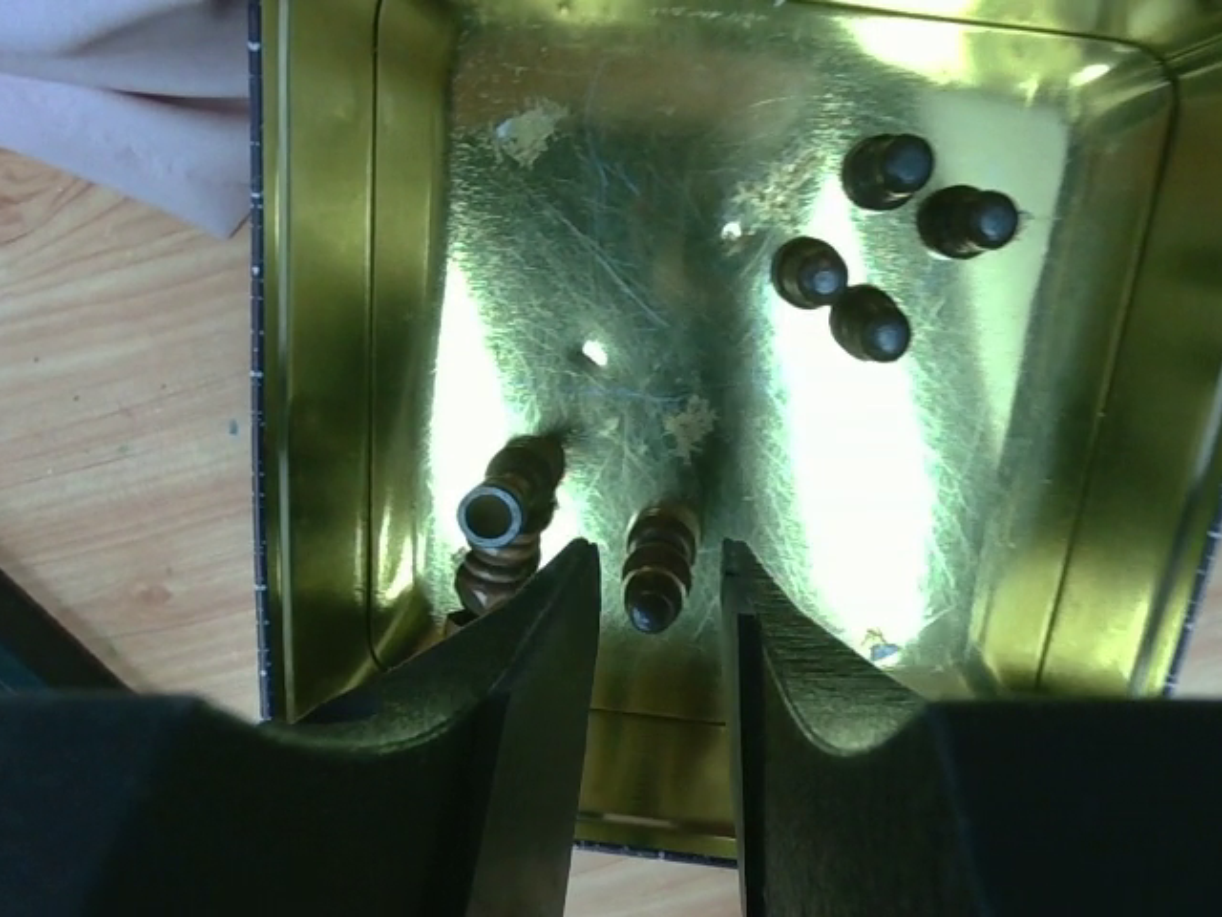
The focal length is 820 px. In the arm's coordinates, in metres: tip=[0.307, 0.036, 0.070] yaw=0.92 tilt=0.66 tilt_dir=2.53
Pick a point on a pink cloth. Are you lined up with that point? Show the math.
Pink cloth: at (100, 85)
Spot straight below the gripper: (674, 493)
Gap right in the picture ≈ -0.103 m
Gap up in the picture ≈ 0.085 m
Picture right, in the arm's axes = (cos(yaw), sin(yaw)) = (cos(0.92), sin(0.92)) = (0.606, 0.796)
Picture up, in the arm's axes = (-sin(yaw), cos(yaw)) = (-0.796, 0.606)
Move = gap right × picture right + gap up × picture up = -0.103 × (0.606, 0.796) + 0.085 × (-0.796, 0.606) = (-0.130, -0.030) m
New position = tip + move = (0.307, 0.036) + (-0.130, -0.030) = (0.177, 0.006) m
Distance to move = √((-0.130)² + (-0.030)²) = 0.133 m
Lined up (within 0.02 m)? 0.133 ≥ 0.02, so no
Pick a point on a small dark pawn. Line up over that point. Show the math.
Small dark pawn: at (869, 325)
Spot straight below the gripper: (674, 493)
Gap right in the picture ≈ 0.041 m
Gap up in the picture ≈ 0.041 m
Picture right, in the arm's axes = (cos(yaw), sin(yaw)) = (cos(0.92), sin(0.92)) = (0.606, 0.796)
Picture up, in the arm's axes = (-sin(yaw), cos(yaw)) = (-0.796, 0.606)
Move = gap right × picture right + gap up × picture up = 0.041 × (0.606, 0.796) + 0.041 × (-0.796, 0.606) = (-0.008, 0.057) m
New position = tip + move = (0.307, 0.036) + (-0.008, 0.057) = (0.299, 0.093) m
Distance to move = √((-0.008)² + 0.057²) = 0.058 m
Lined up before moving (within 0.02 m)? 0.058 ≥ 0.02, so no
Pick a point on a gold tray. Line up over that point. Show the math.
Gold tray: at (548, 163)
Spot straight below the gripper: (674, 493)
Gap right in the picture ≈ -0.026 m
Gap up in the picture ≈ 0.074 m
Picture right, in the arm's axes = (cos(yaw), sin(yaw)) = (cos(0.92), sin(0.92)) = (0.606, 0.796)
Picture up, in the arm's axes = (-sin(yaw), cos(yaw)) = (-0.796, 0.606)
Move = gap right × picture right + gap up × picture up = -0.026 × (0.606, 0.796) + 0.074 × (-0.796, 0.606) = (-0.075, 0.024) m
New position = tip + move = (0.307, 0.036) + (-0.075, 0.024) = (0.232, 0.060) m
Distance to move = √((-0.075)² + 0.024²) = 0.079 m
Lined up before moving (within 0.02 m)? 0.079 ≥ 0.02, so no
